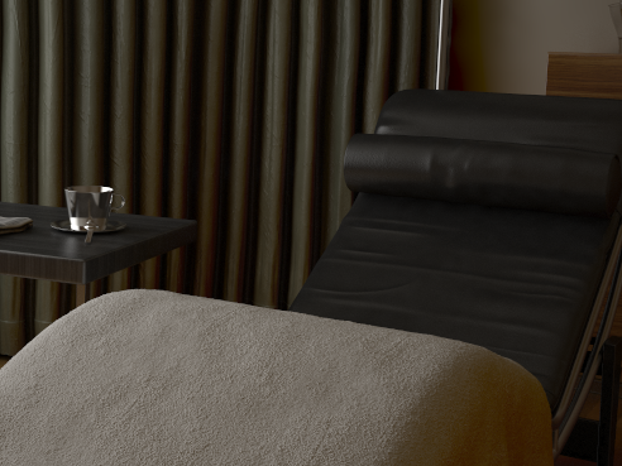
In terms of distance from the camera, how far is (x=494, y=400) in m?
1.49

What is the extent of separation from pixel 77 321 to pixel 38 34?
1.58 metres

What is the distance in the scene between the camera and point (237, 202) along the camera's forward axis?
10.8 ft

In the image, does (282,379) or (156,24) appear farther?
(156,24)

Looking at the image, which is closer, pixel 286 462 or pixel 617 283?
pixel 286 462

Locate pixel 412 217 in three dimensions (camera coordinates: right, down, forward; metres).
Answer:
(0.22, -0.03, 2.42)

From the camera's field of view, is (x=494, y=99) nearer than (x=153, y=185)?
Yes

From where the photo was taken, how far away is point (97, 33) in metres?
2.96

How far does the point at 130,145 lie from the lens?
121 inches

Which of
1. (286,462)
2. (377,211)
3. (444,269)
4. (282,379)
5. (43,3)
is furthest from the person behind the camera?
(43,3)

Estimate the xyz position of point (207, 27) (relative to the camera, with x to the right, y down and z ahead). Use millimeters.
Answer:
(-294, -588, 3147)

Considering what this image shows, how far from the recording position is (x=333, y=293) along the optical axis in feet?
7.46

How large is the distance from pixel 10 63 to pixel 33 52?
100mm

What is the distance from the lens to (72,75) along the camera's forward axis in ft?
9.88

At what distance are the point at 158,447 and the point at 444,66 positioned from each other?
68.7 inches

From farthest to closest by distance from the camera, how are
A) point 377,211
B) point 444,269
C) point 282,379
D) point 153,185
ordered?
point 153,185 → point 377,211 → point 444,269 → point 282,379

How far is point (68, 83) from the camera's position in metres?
3.03

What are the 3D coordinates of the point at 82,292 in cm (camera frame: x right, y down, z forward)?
(-51, 13, 246)

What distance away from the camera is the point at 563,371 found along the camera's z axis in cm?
202

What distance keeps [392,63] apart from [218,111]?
55cm

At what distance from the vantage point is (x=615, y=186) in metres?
2.24

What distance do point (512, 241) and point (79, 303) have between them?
0.94 metres

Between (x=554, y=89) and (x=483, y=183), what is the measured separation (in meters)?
0.79
